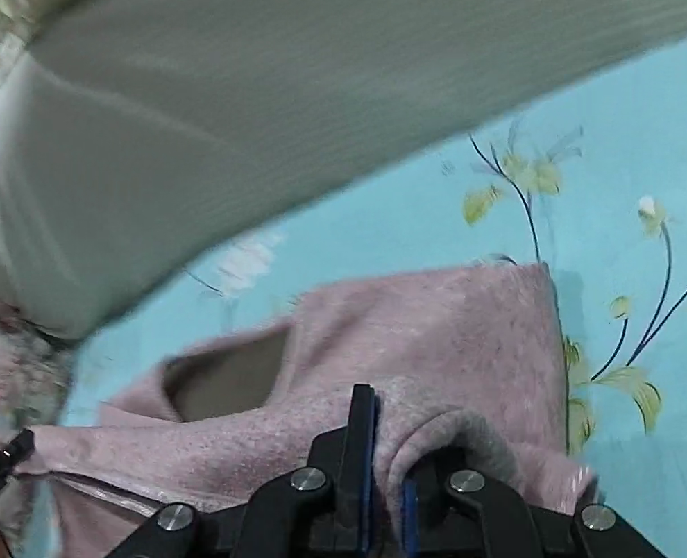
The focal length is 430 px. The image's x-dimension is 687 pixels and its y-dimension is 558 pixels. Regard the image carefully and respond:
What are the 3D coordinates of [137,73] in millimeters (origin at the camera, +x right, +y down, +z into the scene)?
(-173, -169, 294)

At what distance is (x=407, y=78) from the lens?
281 mm

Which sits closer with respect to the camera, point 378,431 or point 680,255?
point 378,431

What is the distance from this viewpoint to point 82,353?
0.584 m

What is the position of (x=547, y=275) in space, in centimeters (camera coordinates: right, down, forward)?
(9.0, -0.2, 17.3)

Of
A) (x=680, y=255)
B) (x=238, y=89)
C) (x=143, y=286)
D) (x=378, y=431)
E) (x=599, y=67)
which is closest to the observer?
(x=378, y=431)

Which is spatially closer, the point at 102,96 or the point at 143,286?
the point at 102,96

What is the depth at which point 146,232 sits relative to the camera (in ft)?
1.369

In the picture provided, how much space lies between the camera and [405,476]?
84mm

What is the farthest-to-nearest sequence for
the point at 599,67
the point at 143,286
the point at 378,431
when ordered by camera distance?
the point at 143,286 > the point at 599,67 > the point at 378,431

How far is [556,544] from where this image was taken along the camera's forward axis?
0.060 meters

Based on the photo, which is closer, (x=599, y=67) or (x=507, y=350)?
(x=507, y=350)

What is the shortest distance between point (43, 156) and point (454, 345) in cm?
42.7

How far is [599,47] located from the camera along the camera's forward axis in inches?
9.06

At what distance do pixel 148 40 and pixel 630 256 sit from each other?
0.357 meters

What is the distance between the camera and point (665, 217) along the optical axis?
0.157m

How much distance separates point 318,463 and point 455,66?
276 mm

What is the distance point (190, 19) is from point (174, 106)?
0.076 metres

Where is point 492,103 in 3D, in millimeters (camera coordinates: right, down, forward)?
(106, -130, 280)

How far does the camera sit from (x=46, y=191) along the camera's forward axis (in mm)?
379

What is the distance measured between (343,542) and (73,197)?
454mm

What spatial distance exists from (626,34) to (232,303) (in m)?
0.386

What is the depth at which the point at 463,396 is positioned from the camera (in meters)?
0.163
